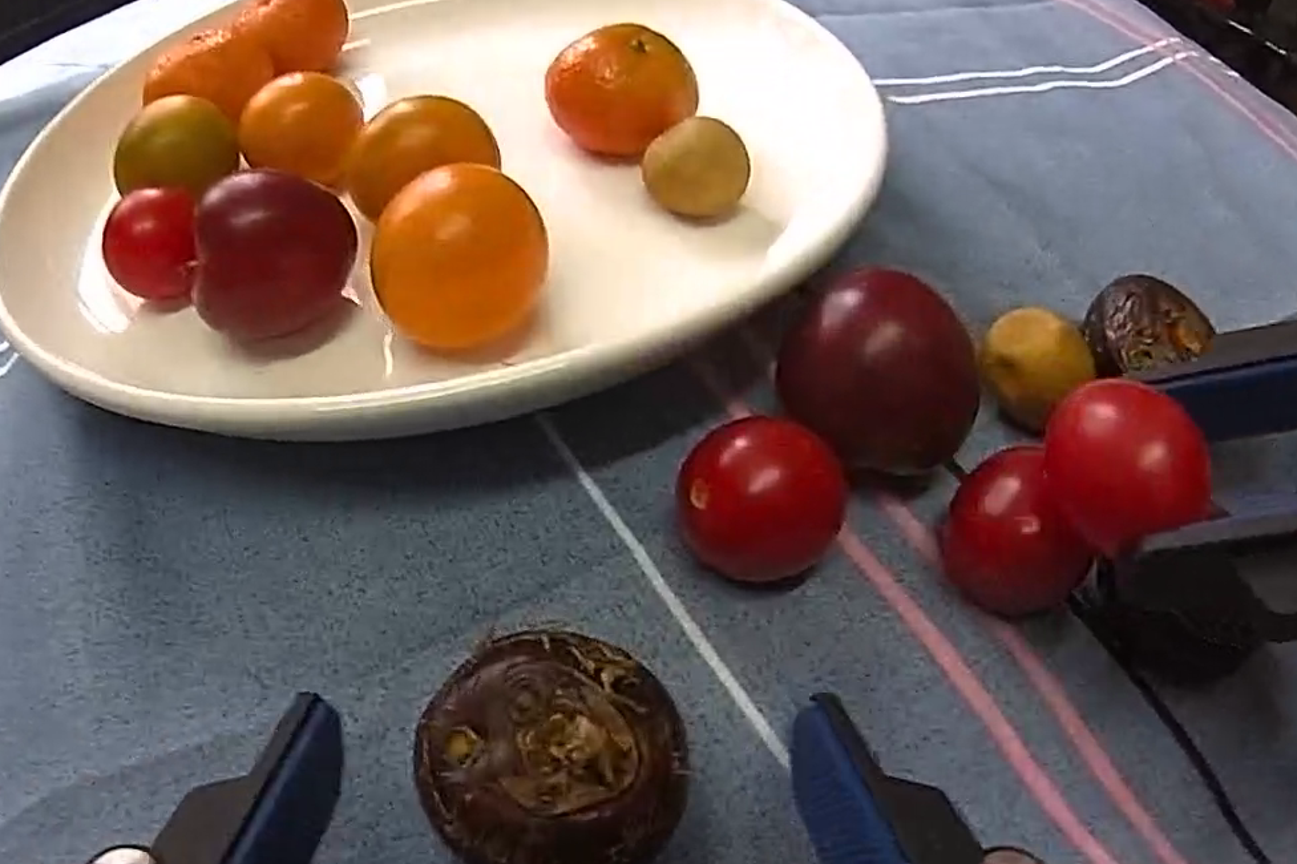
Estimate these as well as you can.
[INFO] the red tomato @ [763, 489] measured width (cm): 3.0
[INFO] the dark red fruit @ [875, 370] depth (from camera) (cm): 13.6
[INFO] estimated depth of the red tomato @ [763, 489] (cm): 13.2
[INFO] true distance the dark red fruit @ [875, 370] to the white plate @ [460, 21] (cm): 23.1
